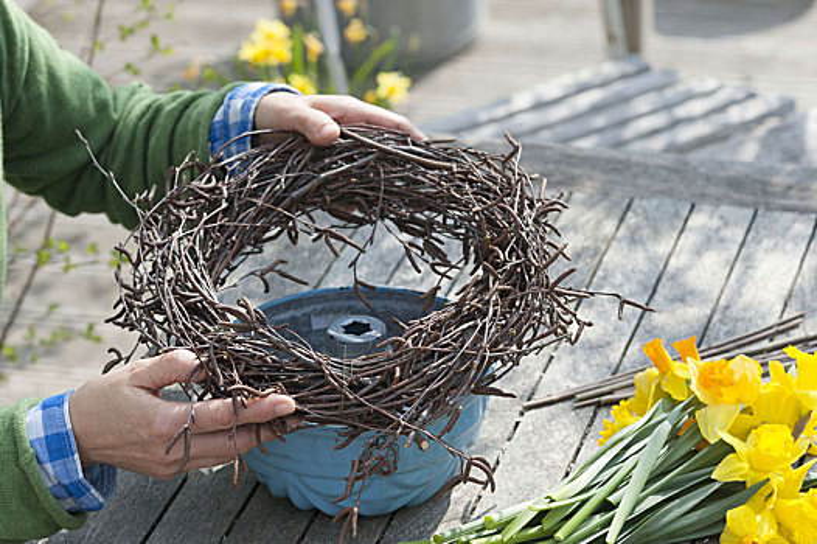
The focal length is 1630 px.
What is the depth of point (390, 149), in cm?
135.1
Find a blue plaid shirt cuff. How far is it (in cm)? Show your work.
Pixel: (66, 459)
Edge pixels: (38, 404), (95, 510)
Size in pixels = √((95 − 38)² + (510 − 404)²) = 120 px
Physical size ≈ 9.0 cm
Distance = focal length × physical size / size in pixels = 1630 × 9.0 / 120 = 122.2 cm
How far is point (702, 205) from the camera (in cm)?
176.4
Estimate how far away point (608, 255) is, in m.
1.674
